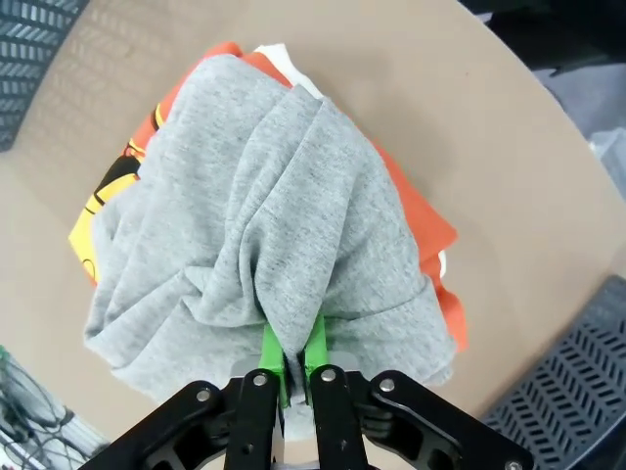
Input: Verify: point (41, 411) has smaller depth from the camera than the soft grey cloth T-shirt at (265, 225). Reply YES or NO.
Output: NO.
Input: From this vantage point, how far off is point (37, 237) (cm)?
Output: 28.2 centimeters.
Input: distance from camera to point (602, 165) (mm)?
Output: 238 millimeters.
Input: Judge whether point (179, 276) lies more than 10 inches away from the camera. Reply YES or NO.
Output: NO.
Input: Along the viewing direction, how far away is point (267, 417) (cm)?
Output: 8.5 centimeters.
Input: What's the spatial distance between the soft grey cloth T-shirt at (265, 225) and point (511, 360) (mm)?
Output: 298 millimeters.
